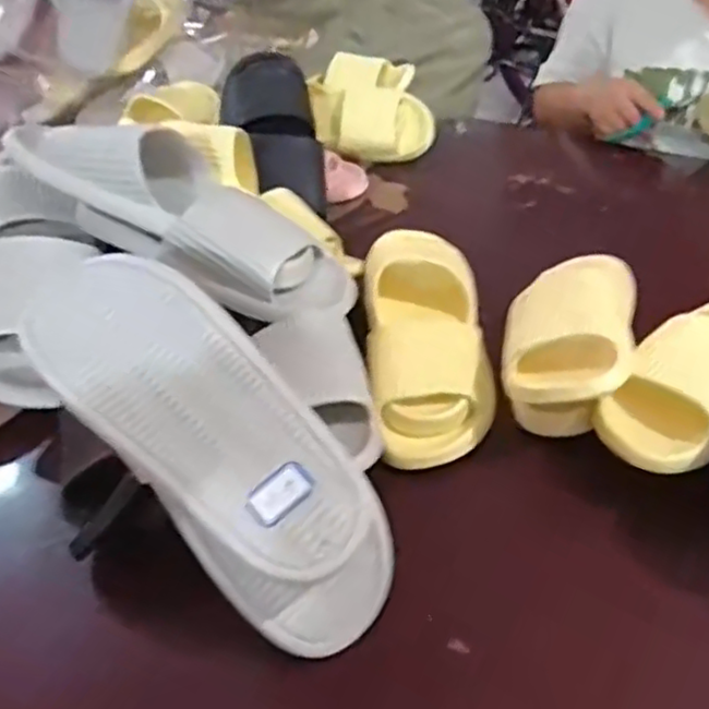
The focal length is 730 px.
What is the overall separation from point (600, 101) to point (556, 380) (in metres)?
0.619

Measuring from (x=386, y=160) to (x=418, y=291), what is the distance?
1.397 feet

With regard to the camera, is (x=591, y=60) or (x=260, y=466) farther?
(x=591, y=60)

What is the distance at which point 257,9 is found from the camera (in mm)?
1715

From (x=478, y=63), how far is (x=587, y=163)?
2.423ft

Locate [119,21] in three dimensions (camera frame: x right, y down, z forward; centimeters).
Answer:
(-34.1, -49.0, 110.6)

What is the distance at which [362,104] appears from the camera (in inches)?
40.33

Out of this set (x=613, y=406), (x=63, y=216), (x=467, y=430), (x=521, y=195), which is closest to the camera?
(x=613, y=406)

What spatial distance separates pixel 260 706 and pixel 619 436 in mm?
342

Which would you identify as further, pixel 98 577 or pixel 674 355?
pixel 98 577

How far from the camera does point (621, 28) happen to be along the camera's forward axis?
104.6cm

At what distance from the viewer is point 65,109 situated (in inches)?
45.10

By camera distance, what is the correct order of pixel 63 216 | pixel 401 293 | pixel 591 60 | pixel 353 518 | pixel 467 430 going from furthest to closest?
pixel 591 60, pixel 63 216, pixel 401 293, pixel 467 430, pixel 353 518

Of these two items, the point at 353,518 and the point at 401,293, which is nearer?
the point at 353,518

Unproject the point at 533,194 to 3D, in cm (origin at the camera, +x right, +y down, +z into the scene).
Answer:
(23.7, -21.0, 93.7)

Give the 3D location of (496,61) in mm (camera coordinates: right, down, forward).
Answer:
(530, -1082, 2646)

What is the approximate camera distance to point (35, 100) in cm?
114.7

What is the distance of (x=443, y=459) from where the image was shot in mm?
592

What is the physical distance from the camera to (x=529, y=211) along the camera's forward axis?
0.909 meters

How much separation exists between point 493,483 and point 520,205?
1.499 ft

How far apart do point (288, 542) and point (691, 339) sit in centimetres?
35.5

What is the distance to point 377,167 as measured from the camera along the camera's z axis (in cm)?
104.8

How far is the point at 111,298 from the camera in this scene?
0.497 meters
